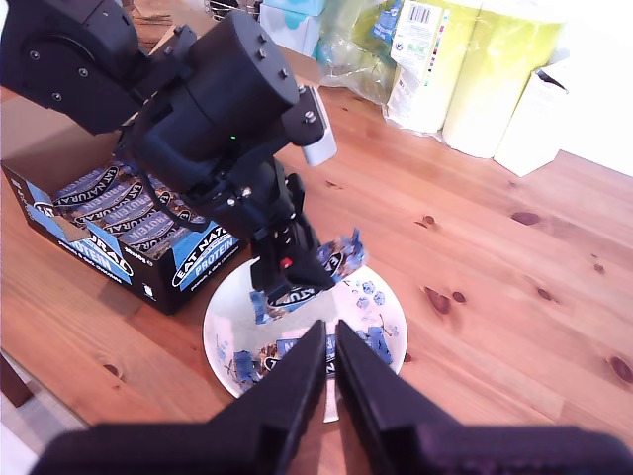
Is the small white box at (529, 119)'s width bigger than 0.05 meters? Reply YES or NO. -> YES
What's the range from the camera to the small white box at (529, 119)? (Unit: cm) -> I'd say 64.7 centimeters.
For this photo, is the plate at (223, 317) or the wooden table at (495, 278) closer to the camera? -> The plate is the nearer one.
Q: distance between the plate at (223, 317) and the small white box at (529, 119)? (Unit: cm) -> Close to 51.2 centimeters.
